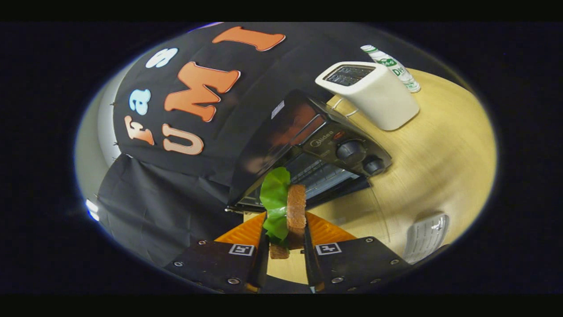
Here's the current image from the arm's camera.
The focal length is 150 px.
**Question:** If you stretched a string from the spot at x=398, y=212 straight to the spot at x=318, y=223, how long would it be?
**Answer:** 7.3 in

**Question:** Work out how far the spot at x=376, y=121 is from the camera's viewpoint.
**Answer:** 9.4 in

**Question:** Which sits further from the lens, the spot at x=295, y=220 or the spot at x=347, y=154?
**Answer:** the spot at x=347, y=154

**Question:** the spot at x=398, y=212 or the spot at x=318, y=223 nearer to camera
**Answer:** the spot at x=318, y=223

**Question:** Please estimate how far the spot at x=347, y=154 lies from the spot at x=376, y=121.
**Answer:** 6.4 in

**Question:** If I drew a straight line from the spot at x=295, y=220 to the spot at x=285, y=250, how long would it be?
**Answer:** 1.4 in

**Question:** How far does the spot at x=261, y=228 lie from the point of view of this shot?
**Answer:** 4.0 in

